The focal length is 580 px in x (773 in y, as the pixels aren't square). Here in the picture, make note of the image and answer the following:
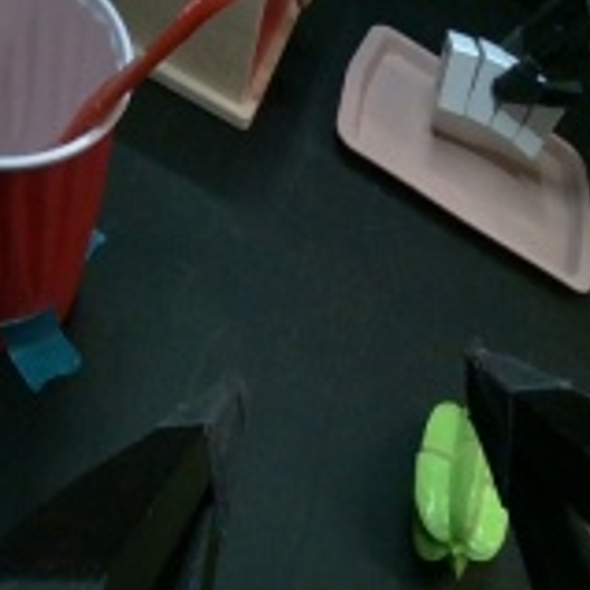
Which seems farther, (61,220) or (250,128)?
(250,128)

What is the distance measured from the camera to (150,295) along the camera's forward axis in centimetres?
28.8

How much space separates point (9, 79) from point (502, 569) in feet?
0.895

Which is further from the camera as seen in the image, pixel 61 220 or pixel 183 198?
pixel 183 198

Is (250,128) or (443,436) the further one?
(250,128)

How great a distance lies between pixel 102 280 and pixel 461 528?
0.185 meters

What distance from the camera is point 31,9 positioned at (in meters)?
0.231

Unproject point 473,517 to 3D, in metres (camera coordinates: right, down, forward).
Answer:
(0.075, 0.070, 0.238)

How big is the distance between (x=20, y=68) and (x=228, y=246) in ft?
0.379

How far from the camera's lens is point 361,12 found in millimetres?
473

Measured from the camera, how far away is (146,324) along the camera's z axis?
0.918 feet

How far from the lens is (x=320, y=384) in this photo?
0.959ft

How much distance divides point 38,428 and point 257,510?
9.2 cm

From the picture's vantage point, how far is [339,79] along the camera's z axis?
42.1 centimetres

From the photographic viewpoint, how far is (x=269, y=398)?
280 millimetres

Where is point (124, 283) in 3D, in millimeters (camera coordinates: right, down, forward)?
(-81, -4, 287)

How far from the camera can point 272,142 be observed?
366mm

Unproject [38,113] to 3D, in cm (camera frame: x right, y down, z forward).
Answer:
(-10.6, -5.7, 25.2)

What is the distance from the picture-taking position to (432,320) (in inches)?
13.20

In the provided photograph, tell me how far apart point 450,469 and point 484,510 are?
0.063 feet
